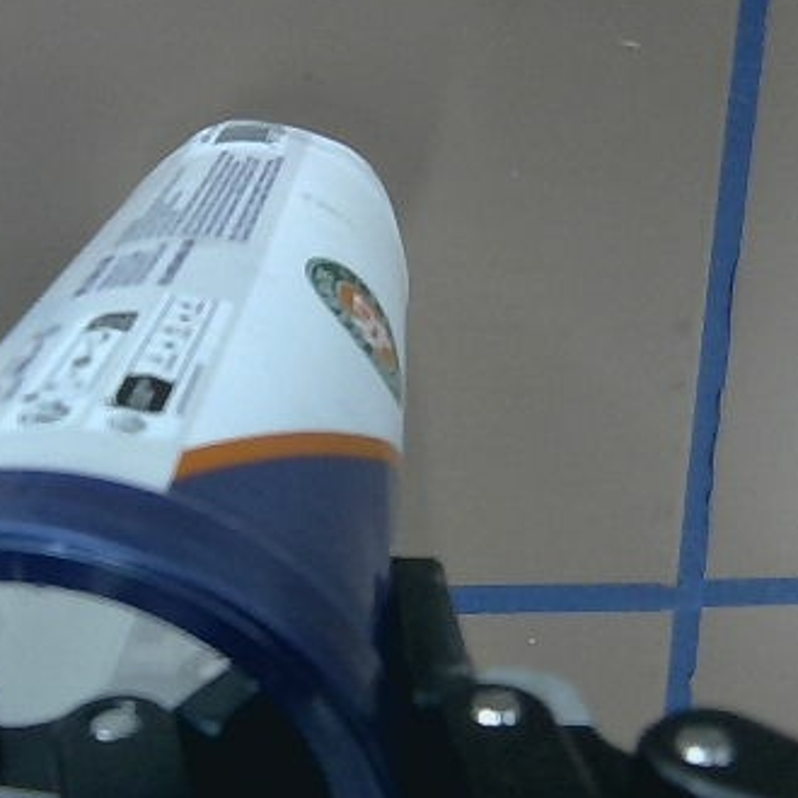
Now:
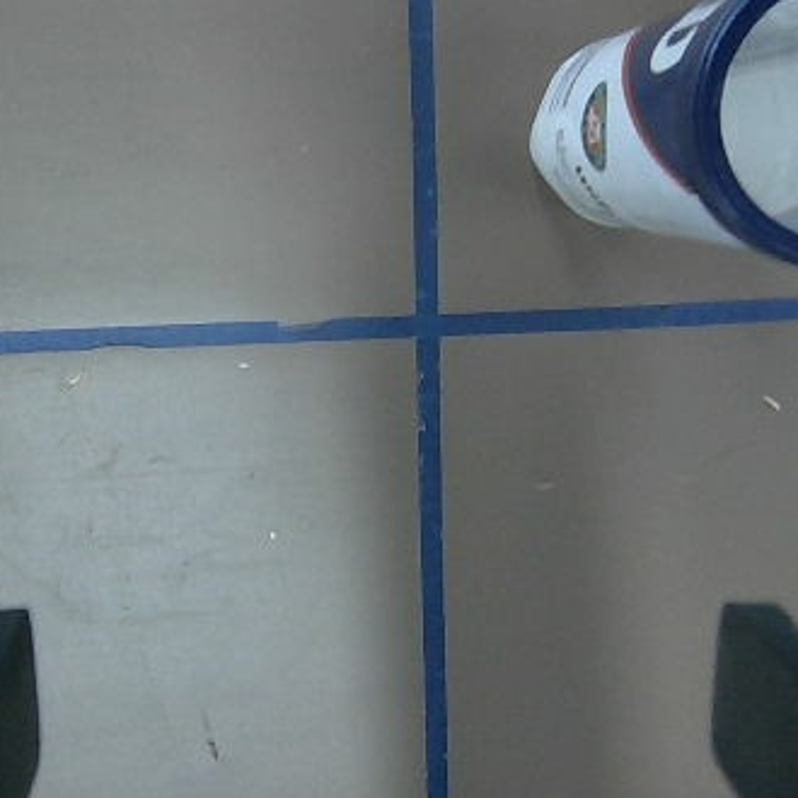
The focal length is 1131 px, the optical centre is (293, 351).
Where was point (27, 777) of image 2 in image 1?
on the gripper
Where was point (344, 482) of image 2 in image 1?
out of view
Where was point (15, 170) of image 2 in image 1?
out of view
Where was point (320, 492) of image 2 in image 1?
out of view
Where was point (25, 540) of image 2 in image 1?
out of view
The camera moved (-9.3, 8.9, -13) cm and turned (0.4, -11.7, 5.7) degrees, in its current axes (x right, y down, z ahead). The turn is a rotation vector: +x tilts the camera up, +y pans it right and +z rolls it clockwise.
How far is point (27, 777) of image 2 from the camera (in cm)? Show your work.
Match in image 1: it moves with the camera, so can't triangulate
Depth by eye ≈ 13.9 cm
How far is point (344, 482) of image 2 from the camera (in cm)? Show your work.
Match in image 1: out of view, so can't triangulate
Depth by eye ≈ 49.9 cm
